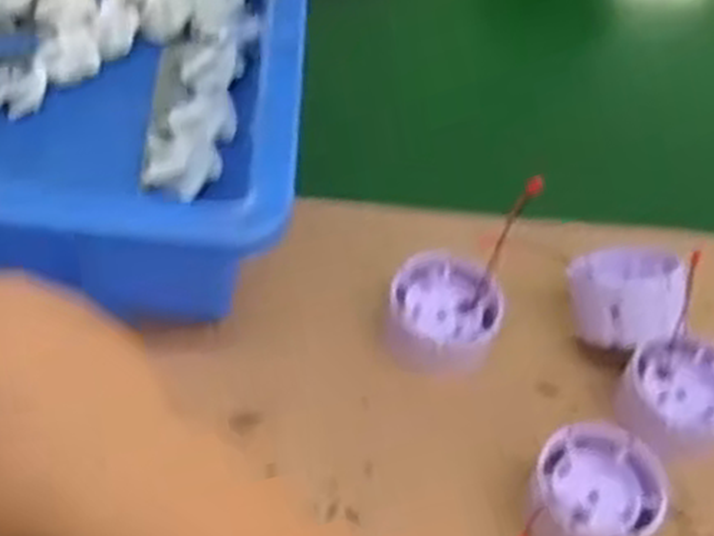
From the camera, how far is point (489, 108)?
1268 mm

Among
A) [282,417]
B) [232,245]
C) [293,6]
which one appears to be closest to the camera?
[232,245]

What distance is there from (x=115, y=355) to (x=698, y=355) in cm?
24.5

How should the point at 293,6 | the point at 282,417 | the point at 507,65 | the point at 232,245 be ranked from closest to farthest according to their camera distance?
the point at 232,245, the point at 282,417, the point at 293,6, the point at 507,65

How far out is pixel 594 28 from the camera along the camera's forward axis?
47.95 inches

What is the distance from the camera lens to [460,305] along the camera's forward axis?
445mm

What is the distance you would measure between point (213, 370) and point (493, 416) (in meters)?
0.115

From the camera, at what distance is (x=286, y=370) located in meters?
0.431

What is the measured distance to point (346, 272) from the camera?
463 mm

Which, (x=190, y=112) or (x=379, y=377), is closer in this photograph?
(x=379, y=377)

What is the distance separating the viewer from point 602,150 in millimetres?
1281

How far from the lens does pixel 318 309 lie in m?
0.452

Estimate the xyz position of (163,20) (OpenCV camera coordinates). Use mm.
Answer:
(-100, -128, 532)

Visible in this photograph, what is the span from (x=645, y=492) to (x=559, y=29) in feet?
2.976

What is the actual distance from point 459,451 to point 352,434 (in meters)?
0.044

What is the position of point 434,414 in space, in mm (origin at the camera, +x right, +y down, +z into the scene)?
(31, 59, 430)

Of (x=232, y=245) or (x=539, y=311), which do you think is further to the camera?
(x=539, y=311)

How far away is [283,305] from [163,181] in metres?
0.081

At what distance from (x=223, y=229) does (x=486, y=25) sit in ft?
3.039

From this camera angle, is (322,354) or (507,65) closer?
(322,354)

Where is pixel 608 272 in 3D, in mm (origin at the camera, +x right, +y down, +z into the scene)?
(108, 2, 463)

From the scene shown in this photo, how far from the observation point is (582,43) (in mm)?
1229

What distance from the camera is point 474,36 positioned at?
48.98 inches
